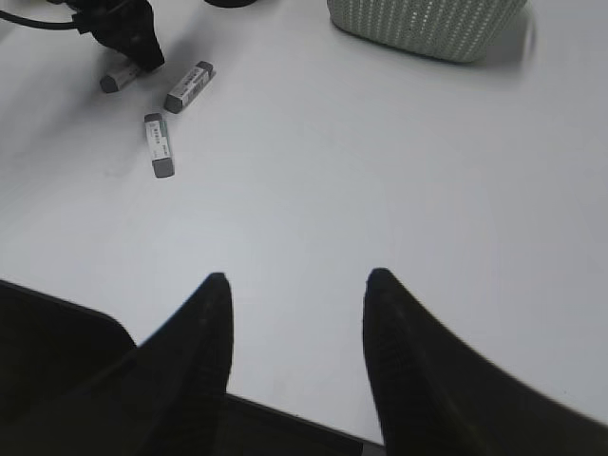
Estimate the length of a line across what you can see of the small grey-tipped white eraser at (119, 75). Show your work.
Actual size ~ 3.8 cm
Edge pixels: (102, 89), (135, 64)
Size in the image = sqrt((135 - 102)**2 + (89 - 64)**2) = 41 px
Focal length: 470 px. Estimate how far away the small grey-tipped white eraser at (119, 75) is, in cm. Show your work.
Depth = focal length * actual size / size in the image = 470 * 3.8 / 41 = 43.6 cm
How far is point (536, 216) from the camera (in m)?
0.382
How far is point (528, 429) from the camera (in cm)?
5.9
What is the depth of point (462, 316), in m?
0.334
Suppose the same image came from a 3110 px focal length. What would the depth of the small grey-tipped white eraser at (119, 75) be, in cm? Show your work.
Depth = focal length * actual size / size in the image = 3110 * 3.8 / 41 = 288.2 cm
